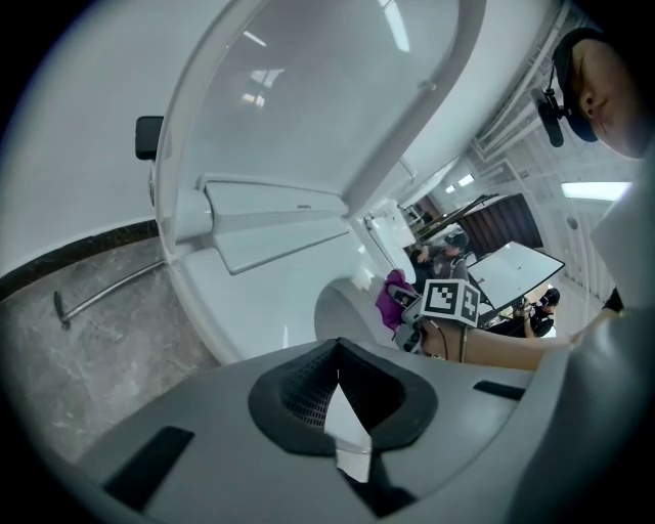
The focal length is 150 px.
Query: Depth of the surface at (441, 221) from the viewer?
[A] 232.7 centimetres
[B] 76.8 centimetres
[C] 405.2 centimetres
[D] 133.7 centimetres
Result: C
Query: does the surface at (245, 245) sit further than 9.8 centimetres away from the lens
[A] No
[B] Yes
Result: B
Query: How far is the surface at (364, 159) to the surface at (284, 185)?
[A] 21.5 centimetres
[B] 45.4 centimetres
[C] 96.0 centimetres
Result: A
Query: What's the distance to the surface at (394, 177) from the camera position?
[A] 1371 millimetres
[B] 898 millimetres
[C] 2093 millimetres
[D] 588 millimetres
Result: D
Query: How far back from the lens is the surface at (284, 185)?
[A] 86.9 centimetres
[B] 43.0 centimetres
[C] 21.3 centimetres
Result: C
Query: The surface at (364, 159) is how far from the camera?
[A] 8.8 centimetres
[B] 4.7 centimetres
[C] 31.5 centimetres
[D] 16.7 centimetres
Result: C
